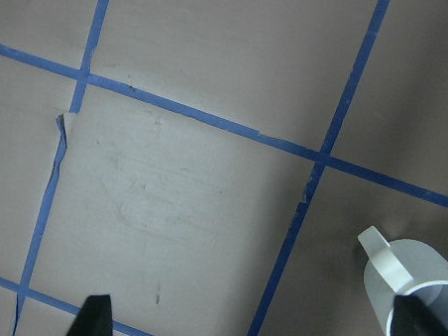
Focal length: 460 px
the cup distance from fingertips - 24.3 centimeters.
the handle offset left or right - 12.3 centimeters right.
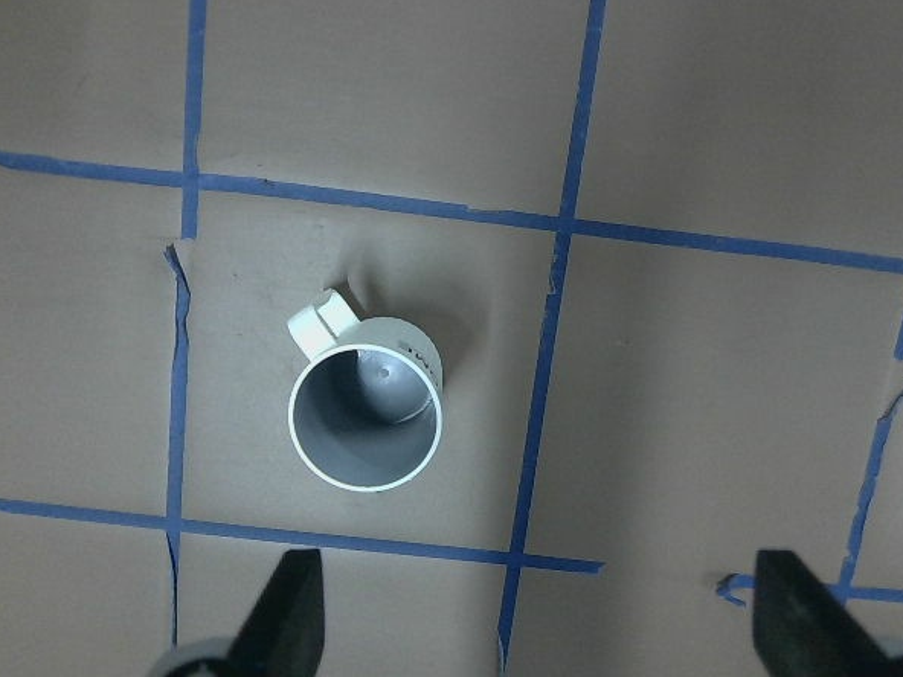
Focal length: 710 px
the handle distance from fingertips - 28.8 centimeters.
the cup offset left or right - 9.3 centimeters left.
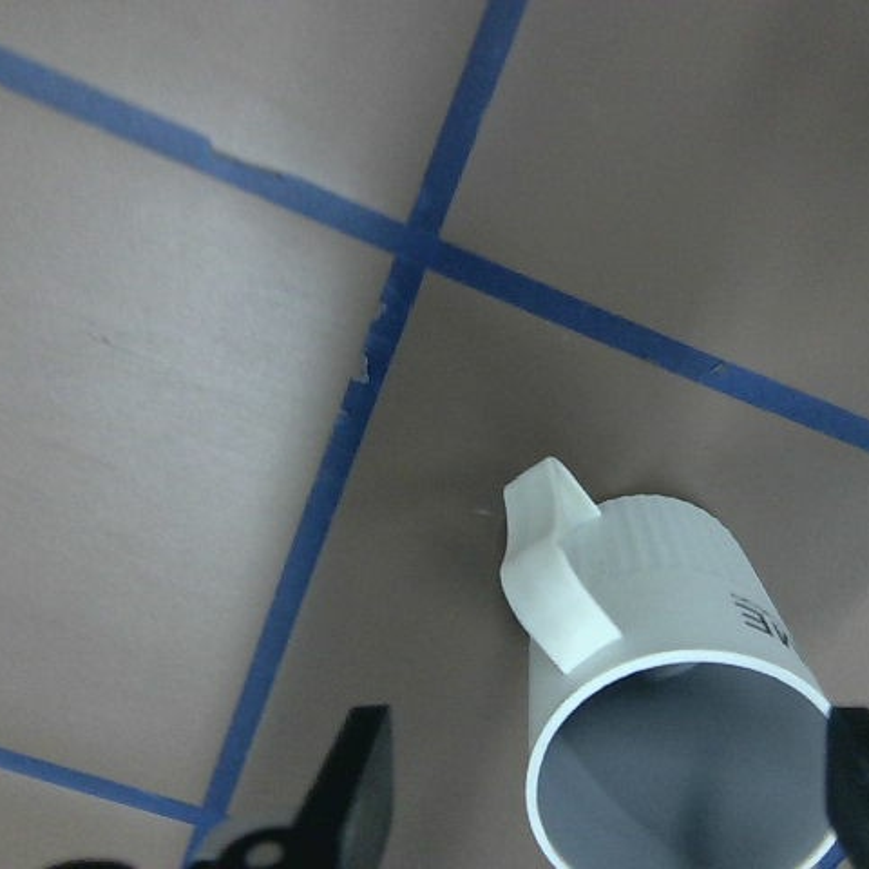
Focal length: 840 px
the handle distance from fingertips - 4.6 centimeters.
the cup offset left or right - 3.6 centimeters right.
